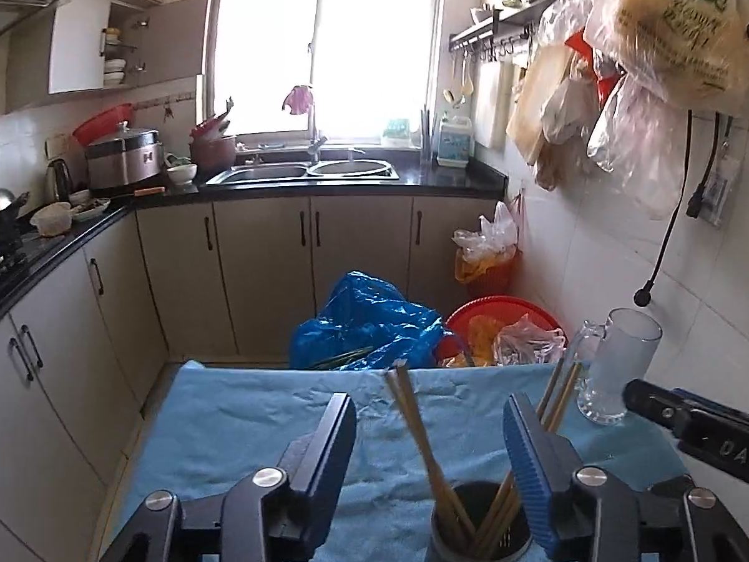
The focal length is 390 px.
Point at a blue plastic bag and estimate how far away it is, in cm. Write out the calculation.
Location: (365, 325)
Endpoints: (308, 320), (443, 321)
Size in pixels = √((443 − 308)² + (321 − 320)²) = 135 px
True size ≈ 29.5 cm
Depth = focal length × true size ÷ size in pixels = 390 × 29.5 ÷ 135 = 85.2 cm
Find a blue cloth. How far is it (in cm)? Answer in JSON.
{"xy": [234, 449], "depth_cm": 39.2}
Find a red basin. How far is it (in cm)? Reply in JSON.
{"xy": [505, 325], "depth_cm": 99.2}
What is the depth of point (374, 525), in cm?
34.2
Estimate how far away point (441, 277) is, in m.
1.512
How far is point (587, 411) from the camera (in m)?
0.510
